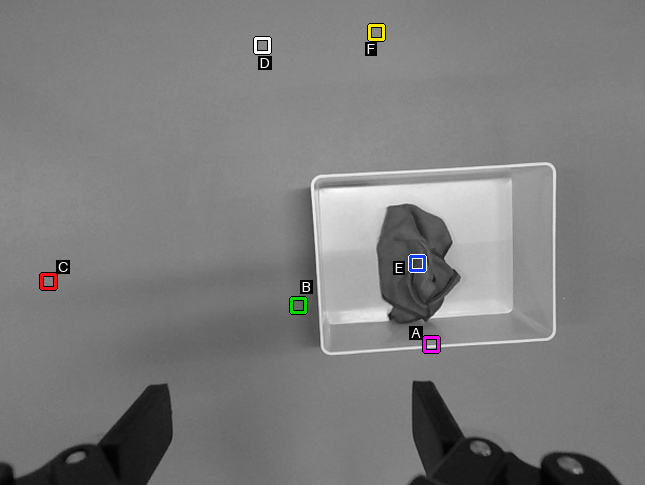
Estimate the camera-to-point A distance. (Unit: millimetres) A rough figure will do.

548

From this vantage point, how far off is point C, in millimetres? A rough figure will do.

624

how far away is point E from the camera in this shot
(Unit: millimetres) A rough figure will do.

596

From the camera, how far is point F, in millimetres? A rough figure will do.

589

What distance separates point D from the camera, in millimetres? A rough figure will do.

589

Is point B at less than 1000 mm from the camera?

yes

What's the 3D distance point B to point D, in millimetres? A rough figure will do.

390

